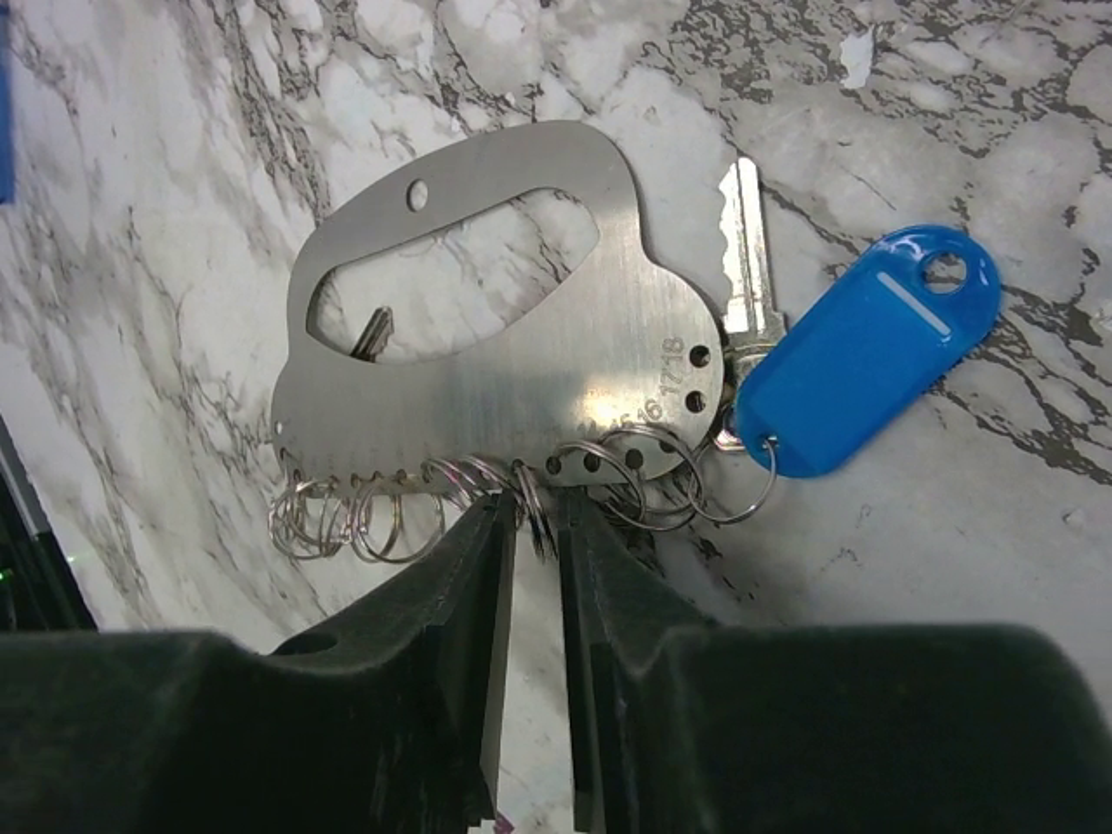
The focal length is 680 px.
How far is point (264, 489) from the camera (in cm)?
23.7
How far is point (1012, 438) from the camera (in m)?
0.103
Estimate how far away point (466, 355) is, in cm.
16.7
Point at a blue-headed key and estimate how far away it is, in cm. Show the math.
Position in the image: (881, 334)
Opposite edges: (758, 461), (975, 243)
Size in the image = sqrt((975 - 758)**2 + (461 - 243)**2) = 308 px
Physical size ~ 4.9 cm
Depth = focal length * physical size / size in the image = 680 * 4.9 / 308 = 10.8 cm
